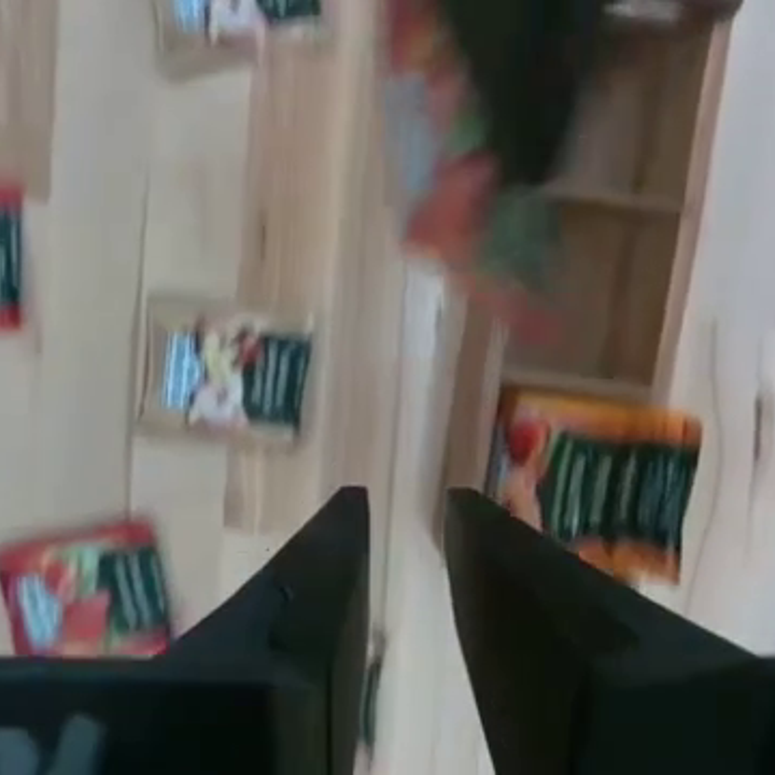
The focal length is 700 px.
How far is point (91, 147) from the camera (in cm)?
31.6
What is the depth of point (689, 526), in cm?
34.0
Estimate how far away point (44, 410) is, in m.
0.322
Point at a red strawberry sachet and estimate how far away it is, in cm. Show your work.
Location: (82, 578)
Edges: (8, 616), (164, 581)
Apparent size = sqrt((164 - 8)^2 + (616 - 581)^2) = 160 px
Physical size ≈ 7.3 cm
Distance from the camera = focal length * physical size / apparent size = 700 * 7.3 / 160 = 31.9 cm
